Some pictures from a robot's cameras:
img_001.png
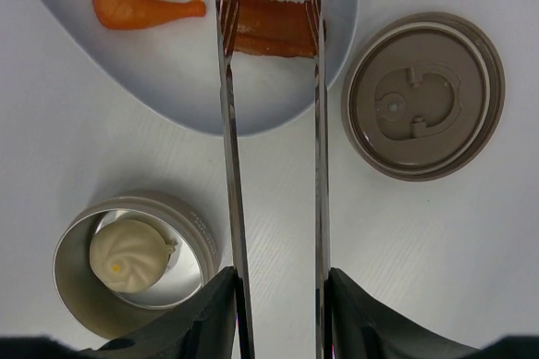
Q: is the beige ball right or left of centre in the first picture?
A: left
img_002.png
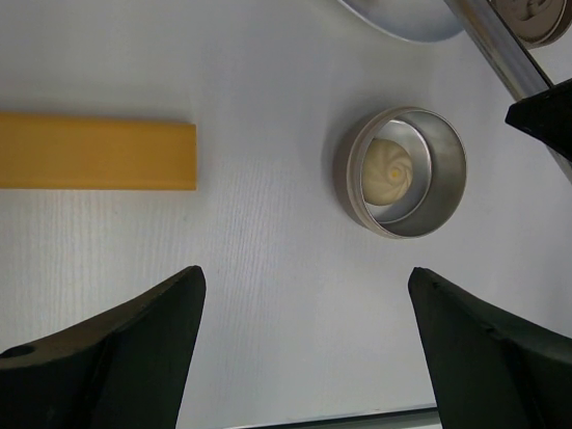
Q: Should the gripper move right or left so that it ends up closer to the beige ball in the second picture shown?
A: right
